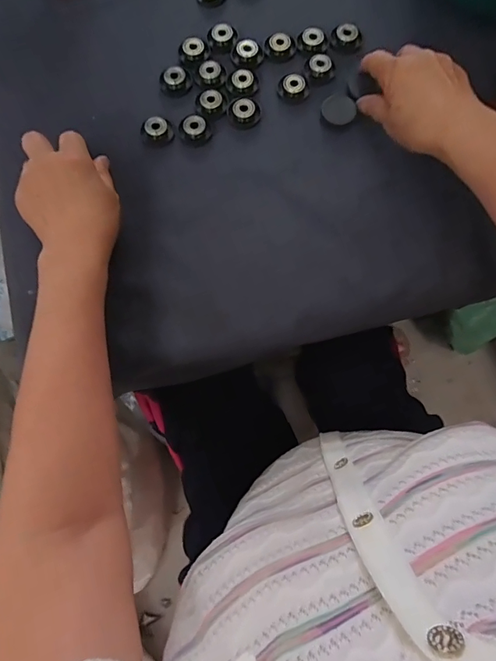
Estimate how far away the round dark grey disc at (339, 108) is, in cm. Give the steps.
Edge pixels: (320, 110), (357, 110)
Real size ≈ 3.5 cm
Size in pixels = 357 - 320 = 37 px
Focal length ≈ 430 px
Distance = focal length × real size / size in pixels = 430 × 3.5 / 37 = 40.7 cm
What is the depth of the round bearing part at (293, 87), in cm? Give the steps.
Edge pixels: (277, 89), (308, 89)
Real size ≈ 3.1 cm
Size in pixels = 308 - 277 = 31 px
Distance = focal length × real size / size in pixels = 430 × 3.1 / 31 = 43.0 cm
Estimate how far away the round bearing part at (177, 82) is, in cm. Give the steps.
Edge pixels: (159, 81), (191, 81)
Real size ≈ 3.3 cm
Size in pixels = 191 - 159 = 32 px
Distance = focal length × real size / size in pixels = 430 × 3.3 / 32 = 44.3 cm
